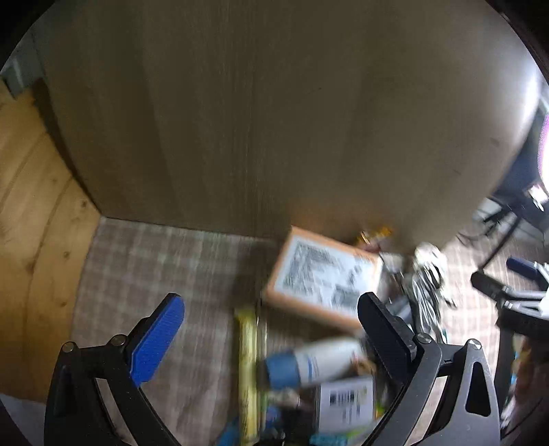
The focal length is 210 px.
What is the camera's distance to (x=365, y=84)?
0.333 feet

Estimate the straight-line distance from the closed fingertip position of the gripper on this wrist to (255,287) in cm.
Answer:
10.5

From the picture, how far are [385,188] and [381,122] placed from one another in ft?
0.232

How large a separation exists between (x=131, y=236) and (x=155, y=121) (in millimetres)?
179

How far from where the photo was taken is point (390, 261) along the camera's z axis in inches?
9.88

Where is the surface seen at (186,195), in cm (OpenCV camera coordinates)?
(-9.2, -4.1, 21.3)

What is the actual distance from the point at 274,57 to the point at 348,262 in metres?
0.190

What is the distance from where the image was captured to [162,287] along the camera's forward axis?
0.222m

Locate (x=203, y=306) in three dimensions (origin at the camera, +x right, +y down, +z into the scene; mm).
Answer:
(-76, 83, 216)

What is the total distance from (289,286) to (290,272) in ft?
0.043

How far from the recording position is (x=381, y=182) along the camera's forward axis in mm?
171

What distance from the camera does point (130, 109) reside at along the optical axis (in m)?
0.125

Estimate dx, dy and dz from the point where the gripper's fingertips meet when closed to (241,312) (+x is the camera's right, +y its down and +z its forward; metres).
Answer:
(-0.033, 0.052, 0.085)

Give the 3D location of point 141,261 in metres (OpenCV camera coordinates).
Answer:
(-0.169, 0.038, 0.235)

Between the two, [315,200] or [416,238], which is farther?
[416,238]

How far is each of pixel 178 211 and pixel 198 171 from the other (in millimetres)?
75

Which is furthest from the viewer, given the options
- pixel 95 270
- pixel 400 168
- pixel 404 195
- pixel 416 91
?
pixel 95 270

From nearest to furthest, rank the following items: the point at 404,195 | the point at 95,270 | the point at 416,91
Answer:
the point at 416,91 < the point at 404,195 < the point at 95,270

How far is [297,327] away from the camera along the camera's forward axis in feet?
0.691

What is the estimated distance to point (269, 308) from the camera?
0.720ft

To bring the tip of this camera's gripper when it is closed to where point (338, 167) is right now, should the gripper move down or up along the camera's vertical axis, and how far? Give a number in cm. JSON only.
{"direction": "up", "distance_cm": 8.9}

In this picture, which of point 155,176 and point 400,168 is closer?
point 400,168

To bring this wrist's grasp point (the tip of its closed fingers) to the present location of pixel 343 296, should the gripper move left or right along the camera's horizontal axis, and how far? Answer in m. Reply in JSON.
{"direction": "right", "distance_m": 0.069}

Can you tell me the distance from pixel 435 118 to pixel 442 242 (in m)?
0.208

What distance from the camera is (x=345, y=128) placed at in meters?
0.134

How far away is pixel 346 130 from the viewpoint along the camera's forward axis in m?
0.136
